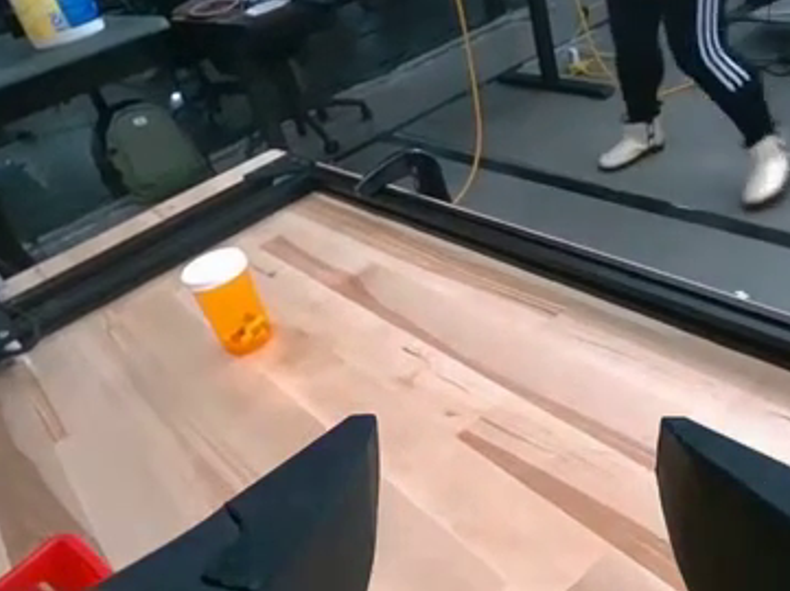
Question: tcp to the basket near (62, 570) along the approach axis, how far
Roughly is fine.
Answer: 16 centimetres

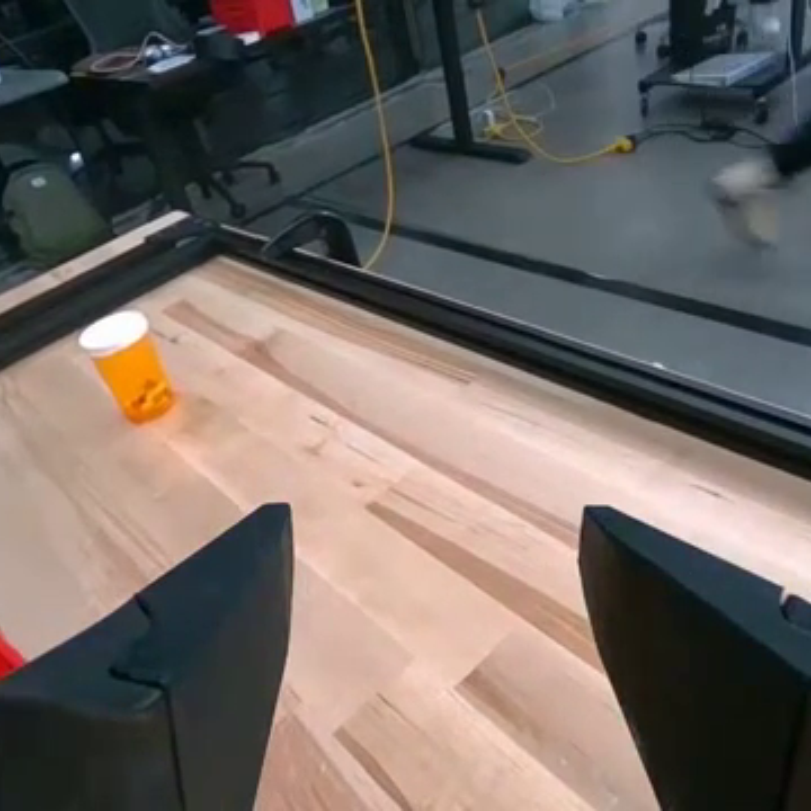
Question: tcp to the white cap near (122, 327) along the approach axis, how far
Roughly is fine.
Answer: 39 centimetres

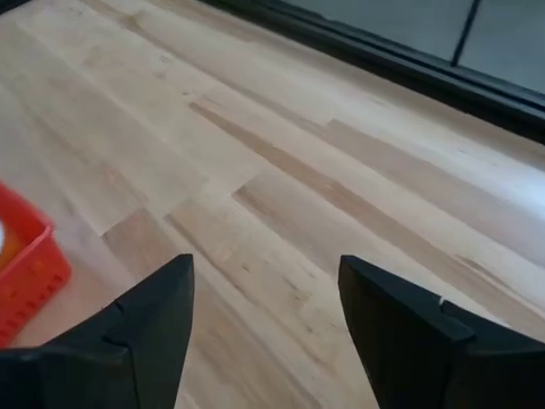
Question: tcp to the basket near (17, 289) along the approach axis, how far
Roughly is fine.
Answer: 8 centimetres

